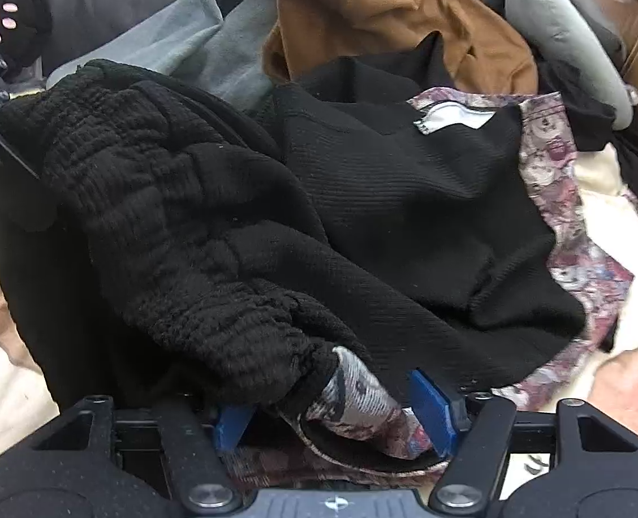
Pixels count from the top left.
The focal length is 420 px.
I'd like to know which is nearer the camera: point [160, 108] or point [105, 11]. Point [160, 108]
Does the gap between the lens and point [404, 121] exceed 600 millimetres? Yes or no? No
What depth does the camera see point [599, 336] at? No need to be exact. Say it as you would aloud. Two hundred forty-six millimetres
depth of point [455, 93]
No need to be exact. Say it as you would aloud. Two hundred ninety-three millimetres
